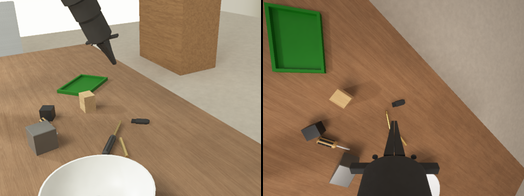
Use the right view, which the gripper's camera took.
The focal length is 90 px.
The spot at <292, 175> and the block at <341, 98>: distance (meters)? 0.263 m
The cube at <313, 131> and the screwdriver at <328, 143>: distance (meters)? 0.054 m
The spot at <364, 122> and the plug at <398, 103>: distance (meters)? 0.129 m
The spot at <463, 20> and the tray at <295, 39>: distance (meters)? 1.812 m
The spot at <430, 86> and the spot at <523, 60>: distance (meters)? 2.648 m
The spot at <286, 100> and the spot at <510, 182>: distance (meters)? 1.135 m
